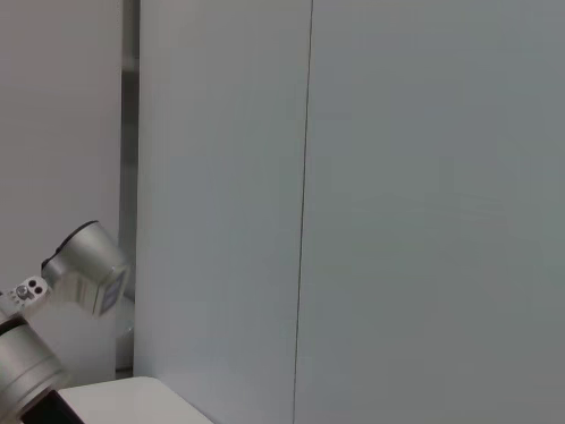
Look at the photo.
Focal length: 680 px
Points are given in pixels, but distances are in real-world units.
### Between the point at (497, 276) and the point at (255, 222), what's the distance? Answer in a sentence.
The point at (255, 222) lies at a distance from the point at (497, 276) of about 29.2 cm.

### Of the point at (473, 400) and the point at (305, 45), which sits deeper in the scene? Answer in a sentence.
Of the point at (473, 400) and the point at (305, 45), the one with the larger depth is the point at (305, 45).

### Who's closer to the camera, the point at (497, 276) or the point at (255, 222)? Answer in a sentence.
Between the point at (255, 222) and the point at (497, 276), the nearer to the camera turns out to be the point at (497, 276).

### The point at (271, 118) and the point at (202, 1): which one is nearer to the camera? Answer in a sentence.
In the comparison between the point at (271, 118) and the point at (202, 1), the closer to the camera is the point at (271, 118).

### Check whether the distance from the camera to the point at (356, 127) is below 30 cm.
no

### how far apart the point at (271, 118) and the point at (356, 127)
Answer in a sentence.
The 3D distance between the point at (271, 118) and the point at (356, 127) comes to 12.5 cm.

